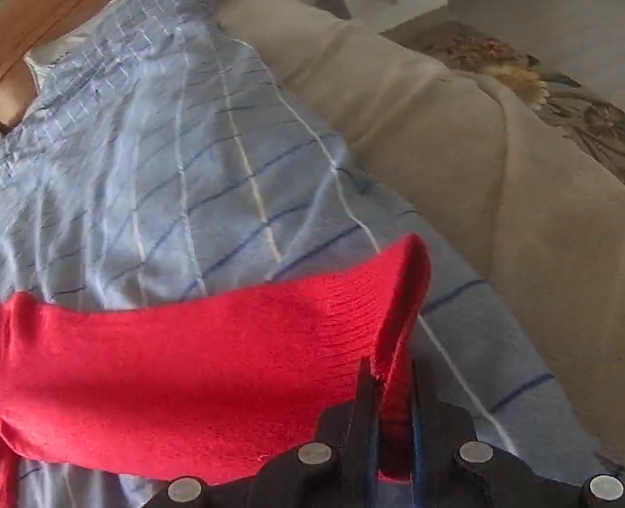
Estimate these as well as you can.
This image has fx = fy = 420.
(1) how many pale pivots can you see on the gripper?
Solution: four
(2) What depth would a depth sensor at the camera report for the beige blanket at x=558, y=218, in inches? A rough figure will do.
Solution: 8 in.
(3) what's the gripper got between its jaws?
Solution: the edge of a red knitted fabric
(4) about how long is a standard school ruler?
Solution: about 30 cm
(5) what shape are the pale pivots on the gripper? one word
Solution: round
